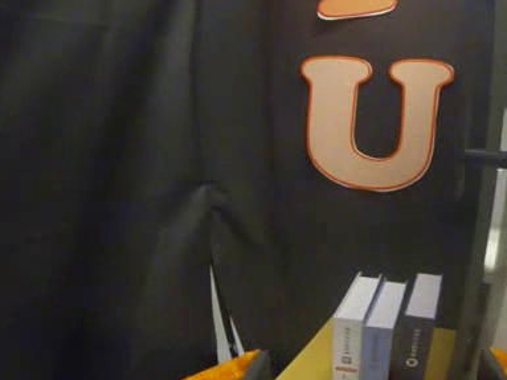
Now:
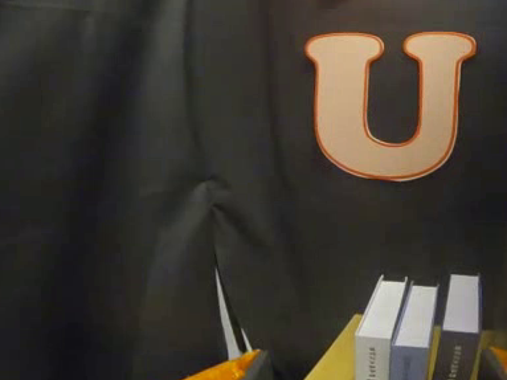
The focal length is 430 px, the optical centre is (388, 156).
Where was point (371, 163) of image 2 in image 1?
[356, 175]
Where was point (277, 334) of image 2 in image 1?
[264, 325]
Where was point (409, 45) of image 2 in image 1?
[394, 71]
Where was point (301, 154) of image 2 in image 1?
[293, 163]
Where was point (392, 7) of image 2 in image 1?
[381, 34]
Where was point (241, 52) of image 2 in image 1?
[242, 68]
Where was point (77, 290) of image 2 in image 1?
[87, 278]
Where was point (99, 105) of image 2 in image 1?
[114, 113]
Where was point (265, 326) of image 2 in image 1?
[253, 317]
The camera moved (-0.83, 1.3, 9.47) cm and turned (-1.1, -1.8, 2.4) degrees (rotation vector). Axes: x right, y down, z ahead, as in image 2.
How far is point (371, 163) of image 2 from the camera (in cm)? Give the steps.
Match in image 1: (356, 175)
Lens distortion: small
With the camera's turn undone = (356, 175) rotated by (1.1, 1.8, -2.4) degrees = (370, 168)
Parallax in y = 168 - 163 = 5 px, too small to triangulate
Depth ~ 87.1 cm
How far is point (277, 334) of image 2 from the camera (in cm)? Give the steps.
Match in image 1: (264, 325)
Lens distortion: too large to triangulate
Depth ~ 94.8 cm
